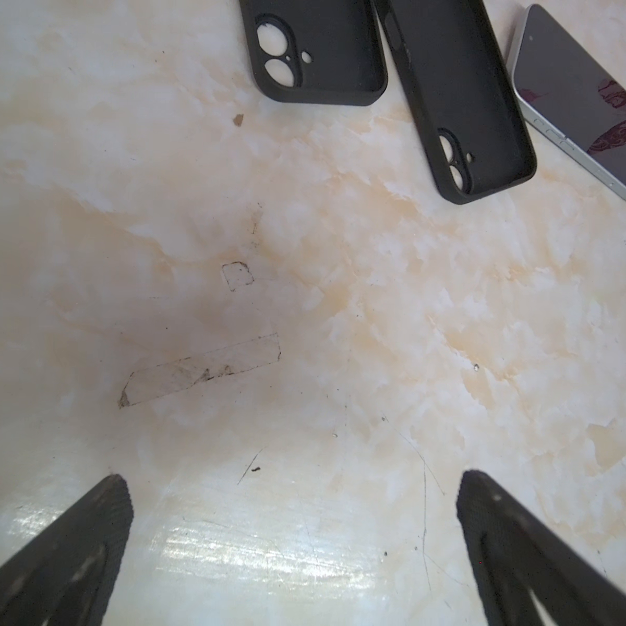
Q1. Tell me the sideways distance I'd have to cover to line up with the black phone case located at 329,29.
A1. Right 2.2 centimetres.

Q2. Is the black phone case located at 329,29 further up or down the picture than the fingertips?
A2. Up.

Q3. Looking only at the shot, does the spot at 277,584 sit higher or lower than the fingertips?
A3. Lower.

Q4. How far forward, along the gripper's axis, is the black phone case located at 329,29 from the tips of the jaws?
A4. About 16.1 centimetres.

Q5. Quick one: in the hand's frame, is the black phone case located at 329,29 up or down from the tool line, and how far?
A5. Up 12.3 centimetres.

